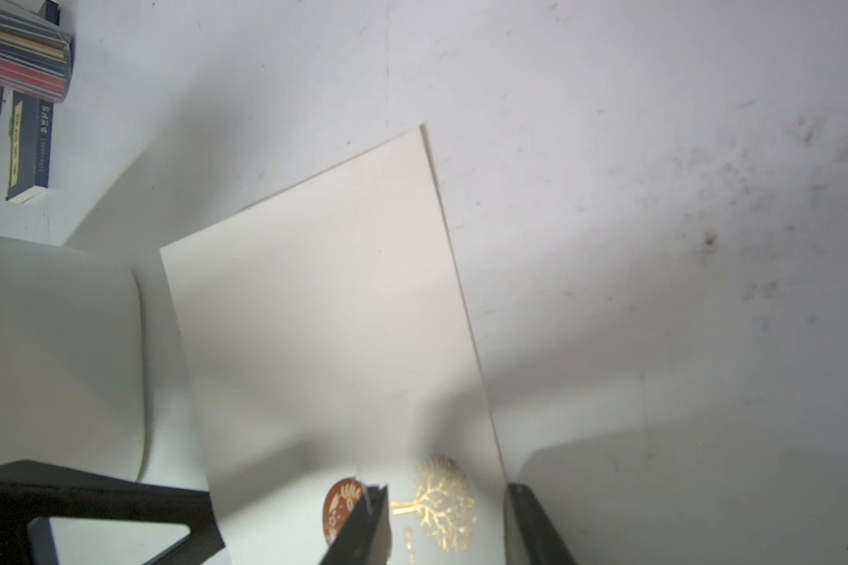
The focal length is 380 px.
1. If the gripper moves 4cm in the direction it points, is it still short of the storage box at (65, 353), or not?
yep
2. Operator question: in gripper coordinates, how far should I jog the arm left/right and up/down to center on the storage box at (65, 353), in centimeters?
left: 18.7cm, down: 2.2cm
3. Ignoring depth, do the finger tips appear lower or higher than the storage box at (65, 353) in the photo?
lower
